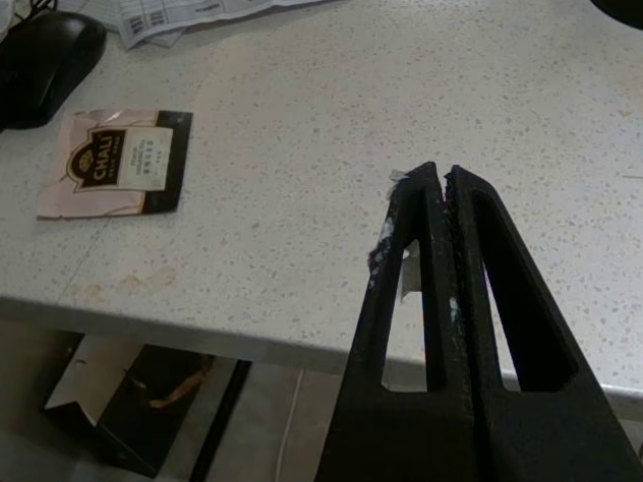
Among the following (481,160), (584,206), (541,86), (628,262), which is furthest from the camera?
(541,86)

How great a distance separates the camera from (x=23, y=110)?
471 mm

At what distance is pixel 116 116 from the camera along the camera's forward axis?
47.2 centimetres

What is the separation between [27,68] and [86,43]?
0.050 metres

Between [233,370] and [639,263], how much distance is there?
0.991 meters

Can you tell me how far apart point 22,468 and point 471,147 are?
920 mm

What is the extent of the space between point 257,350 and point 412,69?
0.783ft

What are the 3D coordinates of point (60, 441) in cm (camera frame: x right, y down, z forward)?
(-41.7, 32.5, 112.6)

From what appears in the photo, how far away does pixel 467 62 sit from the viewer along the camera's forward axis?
0.490 metres

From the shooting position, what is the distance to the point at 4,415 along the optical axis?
3.236 feet

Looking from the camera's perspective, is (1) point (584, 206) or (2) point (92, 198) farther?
(2) point (92, 198)

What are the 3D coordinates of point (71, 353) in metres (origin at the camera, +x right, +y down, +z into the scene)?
(-0.378, 0.172, 1.065)

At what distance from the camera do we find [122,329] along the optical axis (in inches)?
16.01

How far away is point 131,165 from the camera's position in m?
0.446

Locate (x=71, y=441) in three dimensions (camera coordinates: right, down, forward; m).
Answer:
(-0.404, 0.329, 1.141)

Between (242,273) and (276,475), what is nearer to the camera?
(242,273)

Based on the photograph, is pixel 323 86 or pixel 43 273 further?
pixel 323 86

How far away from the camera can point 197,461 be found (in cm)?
119.4

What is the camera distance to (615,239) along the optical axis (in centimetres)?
39.2

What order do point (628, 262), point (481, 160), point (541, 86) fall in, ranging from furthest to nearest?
point (541, 86)
point (481, 160)
point (628, 262)

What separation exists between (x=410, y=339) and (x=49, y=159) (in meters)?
0.275

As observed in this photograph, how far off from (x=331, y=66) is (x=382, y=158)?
100mm

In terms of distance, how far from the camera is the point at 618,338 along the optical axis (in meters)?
0.356
